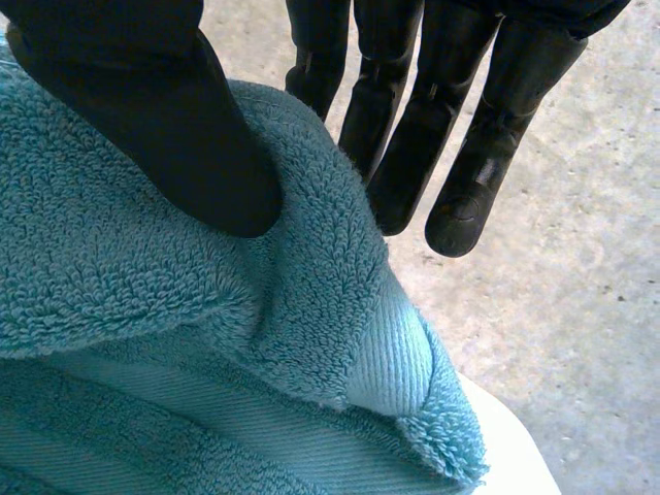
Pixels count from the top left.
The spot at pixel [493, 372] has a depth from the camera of 0.563 m.
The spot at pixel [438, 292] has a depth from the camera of 0.547 m.
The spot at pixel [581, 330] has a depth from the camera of 0.535 m.
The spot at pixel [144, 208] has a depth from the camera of 0.081 m.
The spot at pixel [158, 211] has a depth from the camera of 0.081 m.
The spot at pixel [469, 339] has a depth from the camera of 0.557 m.
